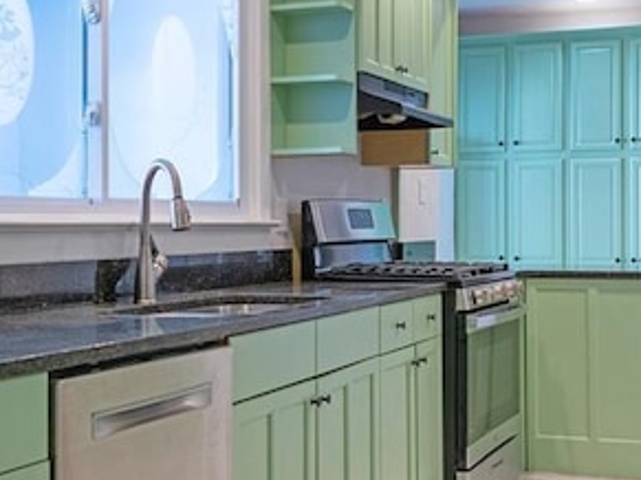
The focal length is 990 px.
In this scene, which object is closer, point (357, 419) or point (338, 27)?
point (357, 419)

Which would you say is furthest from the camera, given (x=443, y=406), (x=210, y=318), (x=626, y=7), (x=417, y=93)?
(x=626, y=7)

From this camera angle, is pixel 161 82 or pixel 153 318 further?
pixel 161 82

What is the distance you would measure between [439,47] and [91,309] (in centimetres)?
257

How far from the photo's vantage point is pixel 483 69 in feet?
21.3

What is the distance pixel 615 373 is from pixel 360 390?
1875 millimetres

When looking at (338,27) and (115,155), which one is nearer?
(115,155)

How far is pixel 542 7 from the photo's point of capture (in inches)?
259

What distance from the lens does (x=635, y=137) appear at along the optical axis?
6064 millimetres

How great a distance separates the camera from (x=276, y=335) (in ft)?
7.99

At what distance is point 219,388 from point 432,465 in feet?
4.99

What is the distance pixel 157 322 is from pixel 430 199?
3.18 meters

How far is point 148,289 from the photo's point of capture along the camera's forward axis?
9.30ft

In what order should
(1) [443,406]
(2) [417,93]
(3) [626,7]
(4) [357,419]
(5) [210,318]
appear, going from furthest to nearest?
(3) [626,7]
(2) [417,93]
(1) [443,406]
(4) [357,419]
(5) [210,318]

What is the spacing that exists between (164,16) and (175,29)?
67 mm

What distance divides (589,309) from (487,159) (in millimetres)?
2288

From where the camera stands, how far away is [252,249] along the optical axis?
359 cm

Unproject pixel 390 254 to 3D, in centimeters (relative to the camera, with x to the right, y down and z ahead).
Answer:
(34, 7, 464)

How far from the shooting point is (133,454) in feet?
6.21

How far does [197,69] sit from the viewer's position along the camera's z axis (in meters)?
3.47

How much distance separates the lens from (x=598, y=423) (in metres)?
4.37

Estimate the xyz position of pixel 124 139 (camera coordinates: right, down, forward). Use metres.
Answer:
(-0.60, -0.31, 3.11)

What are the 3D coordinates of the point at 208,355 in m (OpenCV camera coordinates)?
(-0.24, 0.25, 2.13)
